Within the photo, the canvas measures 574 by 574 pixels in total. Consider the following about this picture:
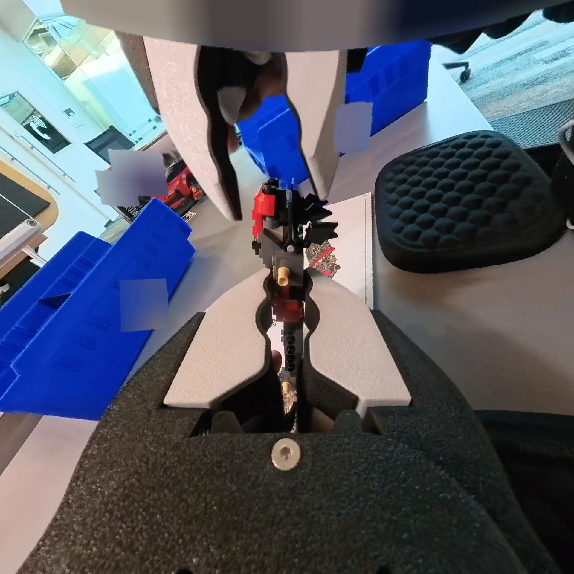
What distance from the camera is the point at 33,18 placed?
3398 mm

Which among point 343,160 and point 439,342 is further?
point 343,160

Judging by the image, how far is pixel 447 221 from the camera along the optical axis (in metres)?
0.195

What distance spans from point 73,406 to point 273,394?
244mm

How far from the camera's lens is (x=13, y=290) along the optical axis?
4.054 ft

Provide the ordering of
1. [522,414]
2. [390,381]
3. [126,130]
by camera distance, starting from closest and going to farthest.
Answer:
1. [390,381]
2. [522,414]
3. [126,130]

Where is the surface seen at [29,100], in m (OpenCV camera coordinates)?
(-3.888, -2.817, 3.640)

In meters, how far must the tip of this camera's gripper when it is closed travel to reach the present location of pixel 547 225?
0.181

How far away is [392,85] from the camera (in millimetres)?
352

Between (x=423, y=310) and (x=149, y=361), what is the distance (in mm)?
180

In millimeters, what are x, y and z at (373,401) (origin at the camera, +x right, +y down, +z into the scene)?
(23, 30, 63)

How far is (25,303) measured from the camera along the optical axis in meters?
0.360

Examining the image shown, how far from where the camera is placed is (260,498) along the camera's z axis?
1.72 inches

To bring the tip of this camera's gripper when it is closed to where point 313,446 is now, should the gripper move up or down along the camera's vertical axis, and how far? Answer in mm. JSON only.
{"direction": "down", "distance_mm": 43}

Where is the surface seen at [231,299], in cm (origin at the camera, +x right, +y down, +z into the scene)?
(-2.3, 0.5, 10.2)

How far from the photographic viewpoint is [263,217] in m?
0.113

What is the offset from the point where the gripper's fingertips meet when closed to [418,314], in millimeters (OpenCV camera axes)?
(99, 29, 36)

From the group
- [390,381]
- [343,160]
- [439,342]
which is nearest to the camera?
[390,381]

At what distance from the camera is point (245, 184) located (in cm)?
52.6

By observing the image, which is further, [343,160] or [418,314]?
[343,160]

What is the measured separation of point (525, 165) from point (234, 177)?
9.37 inches

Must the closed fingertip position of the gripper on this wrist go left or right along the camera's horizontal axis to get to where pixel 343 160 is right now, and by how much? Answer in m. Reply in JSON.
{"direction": "right", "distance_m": 0.091}

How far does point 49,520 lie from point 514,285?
1.390 feet

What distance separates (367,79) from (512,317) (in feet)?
1.182

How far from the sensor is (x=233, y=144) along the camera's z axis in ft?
0.500

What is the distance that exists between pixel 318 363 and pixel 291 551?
0.134 ft

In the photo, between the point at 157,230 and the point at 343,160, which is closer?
the point at 157,230
